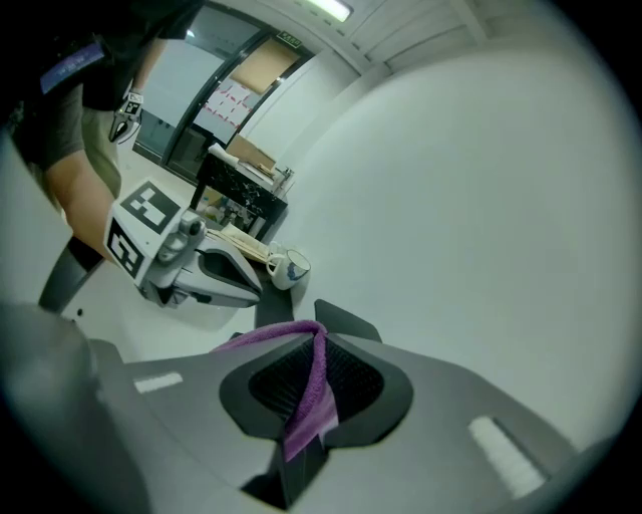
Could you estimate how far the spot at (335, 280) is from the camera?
Looks like 316 mm.
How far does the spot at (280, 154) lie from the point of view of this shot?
Somewhere near 1581 mm.
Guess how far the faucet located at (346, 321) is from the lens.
The depth is 144 mm.
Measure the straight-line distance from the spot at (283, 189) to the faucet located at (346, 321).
1277 mm
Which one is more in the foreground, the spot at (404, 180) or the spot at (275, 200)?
The spot at (404, 180) is the nearer one.
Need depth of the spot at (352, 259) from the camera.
It's 307 mm away.
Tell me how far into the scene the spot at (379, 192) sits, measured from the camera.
The camera is 335 mm from the spot at (379, 192).
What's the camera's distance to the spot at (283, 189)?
I'd say 1189 mm.
